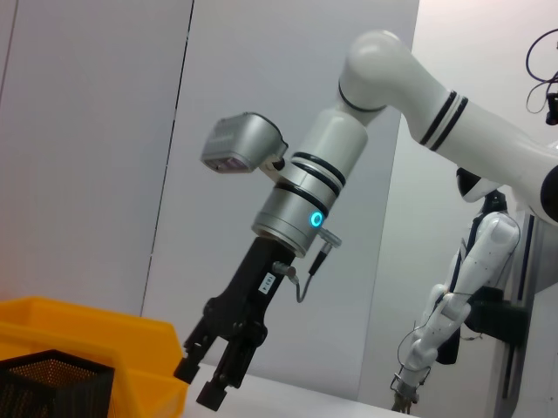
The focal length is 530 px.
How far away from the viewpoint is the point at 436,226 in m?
2.492

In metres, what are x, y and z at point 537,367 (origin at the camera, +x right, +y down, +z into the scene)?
(0.945, 0.561, 1.920)

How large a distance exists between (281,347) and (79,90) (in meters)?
0.527

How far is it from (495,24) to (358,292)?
203.4 centimetres

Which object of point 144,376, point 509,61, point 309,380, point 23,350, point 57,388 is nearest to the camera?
point 57,388

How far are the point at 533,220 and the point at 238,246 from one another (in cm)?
150.1

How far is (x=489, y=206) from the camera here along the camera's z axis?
2.181 m

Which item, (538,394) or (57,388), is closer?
(57,388)

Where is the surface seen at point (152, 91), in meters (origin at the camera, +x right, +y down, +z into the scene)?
(-0.206, -0.204, 0.908)

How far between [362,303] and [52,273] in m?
0.489

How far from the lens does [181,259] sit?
3.213 ft

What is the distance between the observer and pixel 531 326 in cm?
193.8

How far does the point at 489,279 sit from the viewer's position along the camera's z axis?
6.462 feet

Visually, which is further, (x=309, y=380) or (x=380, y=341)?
(x=380, y=341)

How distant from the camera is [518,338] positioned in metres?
1.974

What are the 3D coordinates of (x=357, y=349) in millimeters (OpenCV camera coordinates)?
(141, 233, 898)

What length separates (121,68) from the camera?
80.8cm

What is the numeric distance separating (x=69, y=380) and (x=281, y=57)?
67.1cm

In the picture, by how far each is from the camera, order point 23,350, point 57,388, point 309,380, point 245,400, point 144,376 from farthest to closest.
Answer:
point 309,380, point 245,400, point 144,376, point 23,350, point 57,388

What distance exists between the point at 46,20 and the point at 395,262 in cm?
211.6

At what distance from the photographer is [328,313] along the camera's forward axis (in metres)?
0.913

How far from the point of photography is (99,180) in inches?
31.28

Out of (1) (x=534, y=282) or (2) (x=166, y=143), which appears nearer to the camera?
(2) (x=166, y=143)
